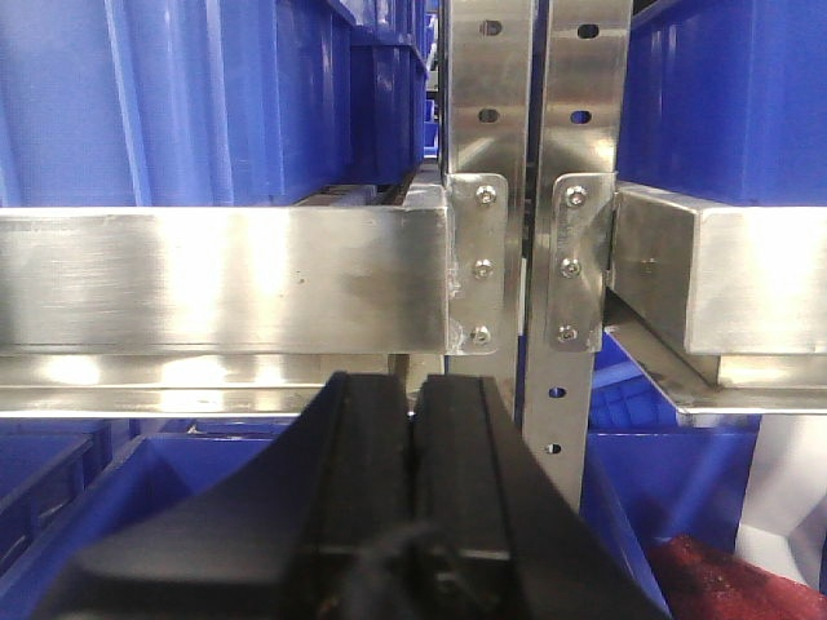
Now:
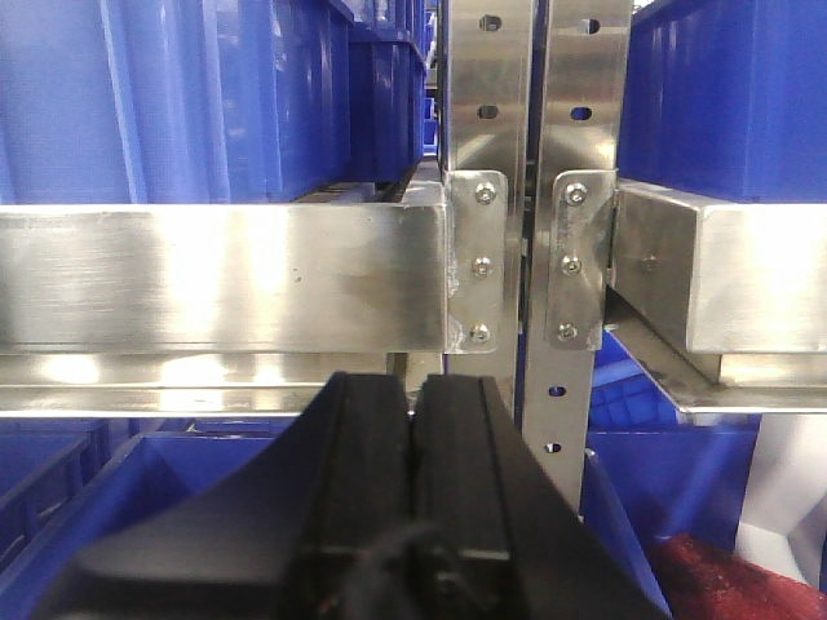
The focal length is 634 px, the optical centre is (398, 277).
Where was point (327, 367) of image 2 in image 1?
[328, 368]
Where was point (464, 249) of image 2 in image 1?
[465, 252]
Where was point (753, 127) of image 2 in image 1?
[752, 130]
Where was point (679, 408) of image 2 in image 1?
[678, 409]
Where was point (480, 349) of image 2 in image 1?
[480, 350]
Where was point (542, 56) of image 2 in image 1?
[542, 59]
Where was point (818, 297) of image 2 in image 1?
[816, 299]
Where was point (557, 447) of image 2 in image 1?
[557, 448]
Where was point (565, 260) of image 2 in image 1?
[565, 262]
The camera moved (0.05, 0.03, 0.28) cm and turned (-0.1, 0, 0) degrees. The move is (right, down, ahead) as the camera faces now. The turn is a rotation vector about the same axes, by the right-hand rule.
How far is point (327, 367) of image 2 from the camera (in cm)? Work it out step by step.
Match in image 1: (328, 368)
Lens distortion: small
With the camera's turn undone = (328, 368) rotated by (0.1, 0, 0) degrees = (328, 367)
Disparity in x = 328 - 327 = 1 px, too small to triangulate
Depth by eye ≈ 31.3 cm
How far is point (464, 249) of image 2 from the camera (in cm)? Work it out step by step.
Match in image 1: (465, 252)
Lens distortion: small
With the camera's turn undone = (465, 252) rotated by (0.1, 0, 0) degrees = (465, 251)
Disparity in y = 251 - 249 = 2 px, too small to triangulate
Depth by eye ≈ 40.2 cm
